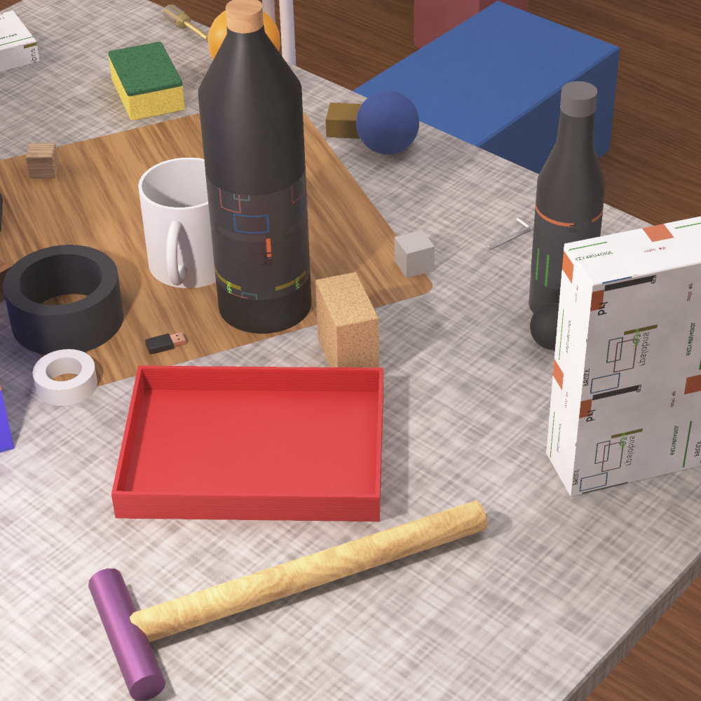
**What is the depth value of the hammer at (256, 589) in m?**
1.18

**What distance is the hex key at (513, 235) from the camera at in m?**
1.54

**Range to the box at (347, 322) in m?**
1.34

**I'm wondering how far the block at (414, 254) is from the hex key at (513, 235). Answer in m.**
0.12

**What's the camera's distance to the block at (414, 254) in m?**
1.48

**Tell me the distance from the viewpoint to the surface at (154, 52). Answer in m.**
1.76

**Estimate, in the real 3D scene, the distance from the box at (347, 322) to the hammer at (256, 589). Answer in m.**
0.27

